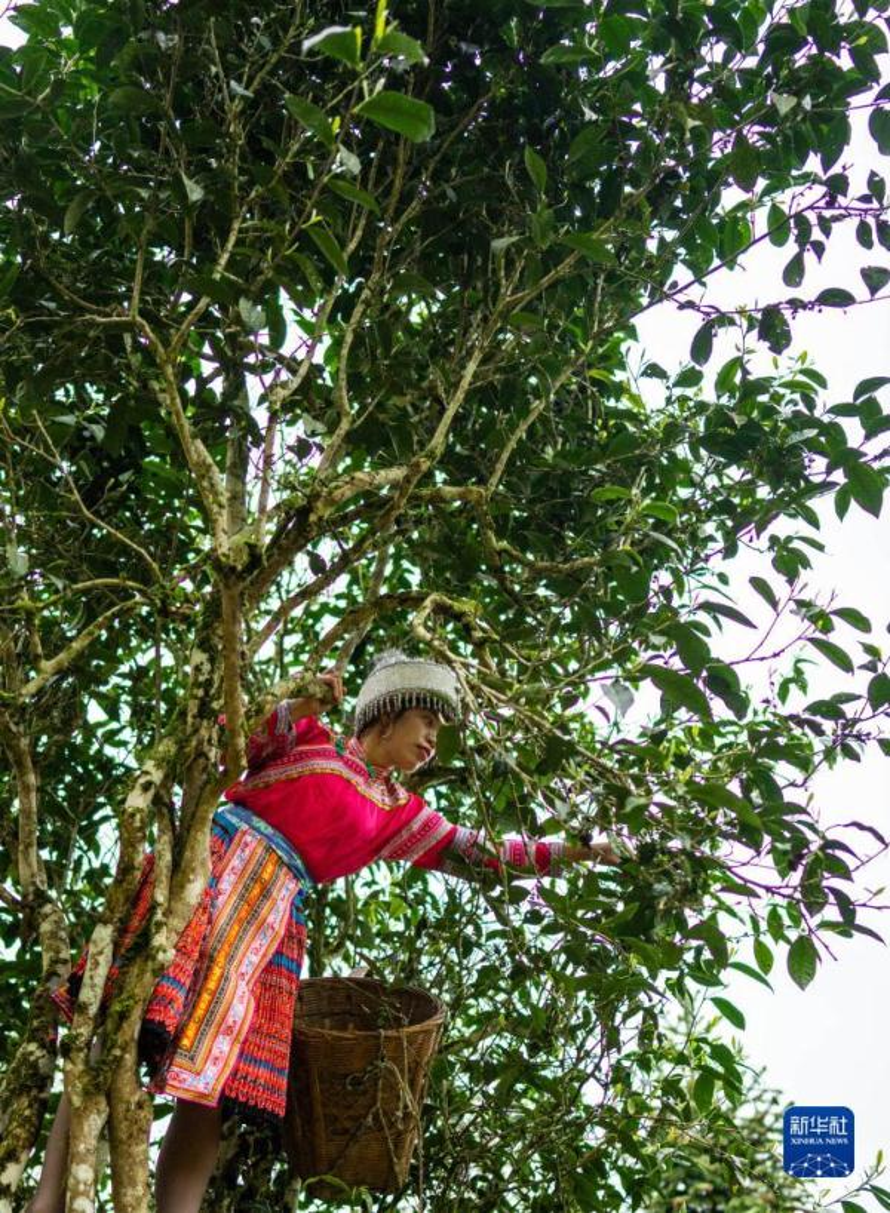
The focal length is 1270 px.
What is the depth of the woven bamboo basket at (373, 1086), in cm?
204.3
